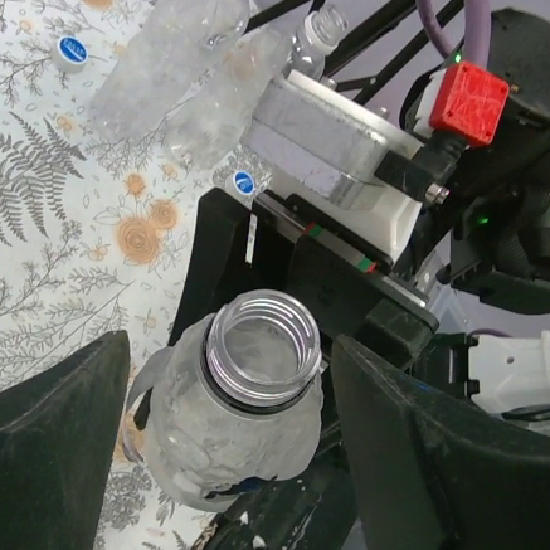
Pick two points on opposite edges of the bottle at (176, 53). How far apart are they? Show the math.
Actual span ≈ 5.5 cm
Endpoints: (142, 28), (201, 72)
Span in the image = √((201 − 142)² + (72 − 28)²) = 74 px
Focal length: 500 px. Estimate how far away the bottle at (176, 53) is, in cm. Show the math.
Depth = focal length × actual span ÷ span in the image = 500 × 5.5 ÷ 74 = 37.2 cm
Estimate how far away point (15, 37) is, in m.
0.429
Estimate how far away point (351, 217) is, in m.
0.182
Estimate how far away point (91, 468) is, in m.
0.113
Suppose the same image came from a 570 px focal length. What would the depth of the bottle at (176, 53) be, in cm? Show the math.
Depth = focal length × actual span ÷ span in the image = 570 × 5.5 ÷ 74 = 42.4 cm
